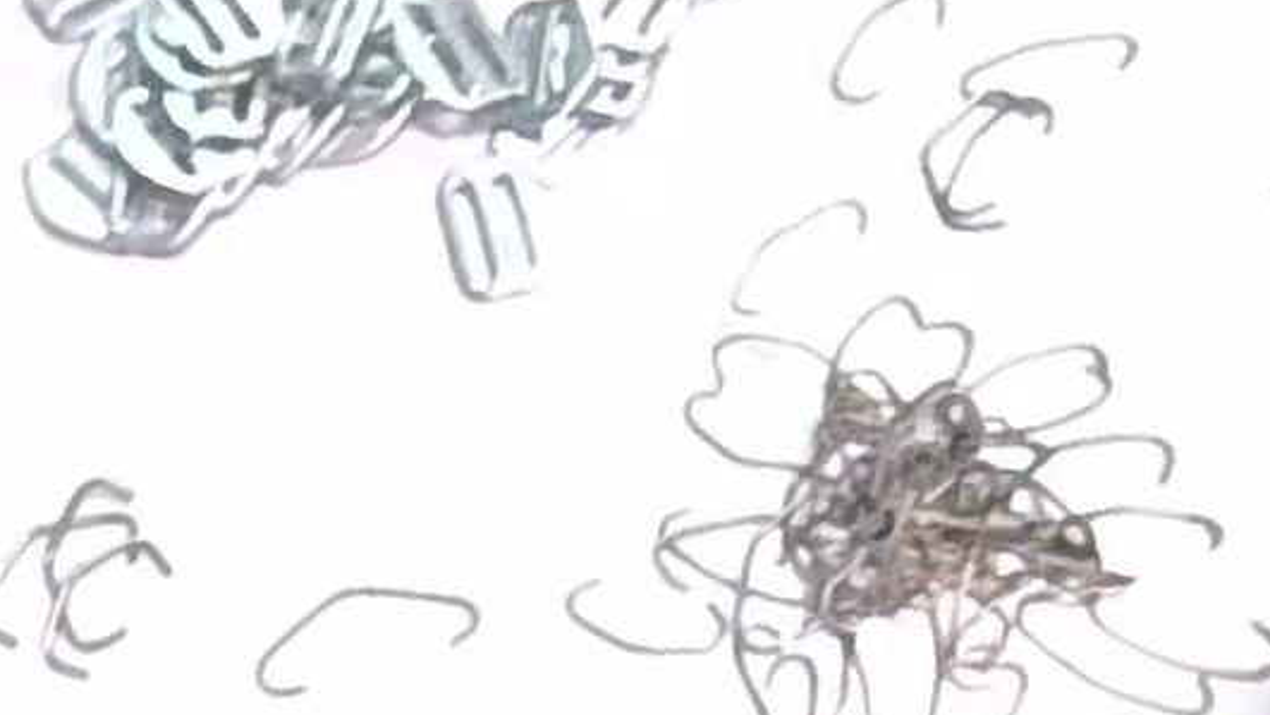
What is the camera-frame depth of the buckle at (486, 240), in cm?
39.8
